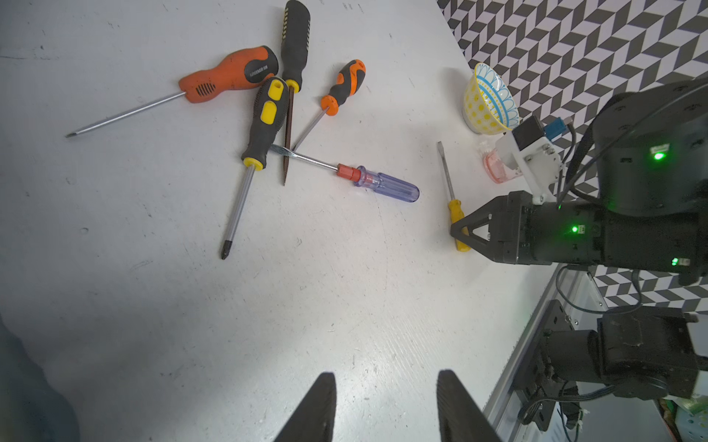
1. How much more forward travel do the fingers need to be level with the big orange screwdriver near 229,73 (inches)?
around 7.0 inches
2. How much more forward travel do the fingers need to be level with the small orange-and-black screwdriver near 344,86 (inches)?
around 9.8 inches
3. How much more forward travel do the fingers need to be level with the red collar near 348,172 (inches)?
around 7.5 inches
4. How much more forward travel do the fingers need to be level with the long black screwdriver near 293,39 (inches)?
around 9.5 inches
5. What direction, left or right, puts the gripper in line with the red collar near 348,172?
left
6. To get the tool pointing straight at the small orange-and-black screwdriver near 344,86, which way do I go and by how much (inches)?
left by 1.2 inches; up by 4.0 inches
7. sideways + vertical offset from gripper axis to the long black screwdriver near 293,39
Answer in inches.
left by 3.1 inches; up by 5.5 inches
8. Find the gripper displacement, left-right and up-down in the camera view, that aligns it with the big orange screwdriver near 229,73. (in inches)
left by 4.7 inches; up by 4.2 inches
